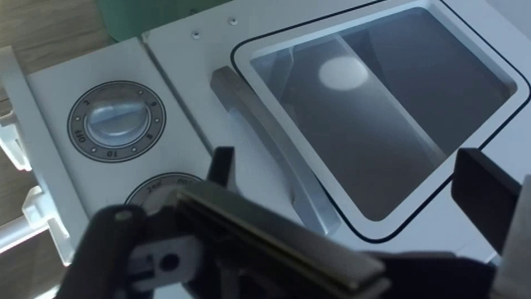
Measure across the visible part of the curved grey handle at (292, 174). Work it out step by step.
True span: about 12.3 cm
Endpoints: (220, 68), (332, 232)
Span in the image = sqrt((332 - 220)^2 + (232 - 68)^2) = 199 px
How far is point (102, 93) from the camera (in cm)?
26.0
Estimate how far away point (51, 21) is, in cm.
201.2
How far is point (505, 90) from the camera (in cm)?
33.4
